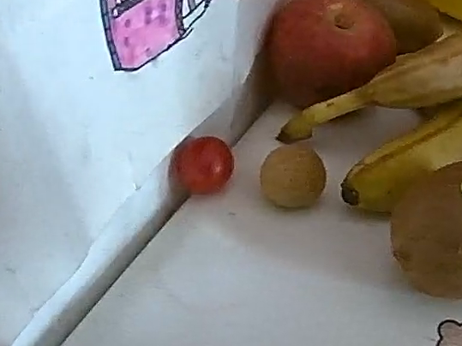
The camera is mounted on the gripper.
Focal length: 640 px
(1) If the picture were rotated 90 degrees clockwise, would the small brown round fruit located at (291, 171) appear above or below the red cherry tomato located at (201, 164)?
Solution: Below.
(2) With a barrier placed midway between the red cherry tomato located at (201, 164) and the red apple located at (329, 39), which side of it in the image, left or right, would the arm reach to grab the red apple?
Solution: Right.
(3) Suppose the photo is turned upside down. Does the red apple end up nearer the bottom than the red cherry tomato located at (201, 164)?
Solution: Yes.
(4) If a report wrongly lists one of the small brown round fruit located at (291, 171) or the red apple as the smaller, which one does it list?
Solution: The red apple.
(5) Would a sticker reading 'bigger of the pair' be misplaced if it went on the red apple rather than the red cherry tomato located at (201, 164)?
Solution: No.
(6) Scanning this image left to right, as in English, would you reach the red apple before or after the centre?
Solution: After.
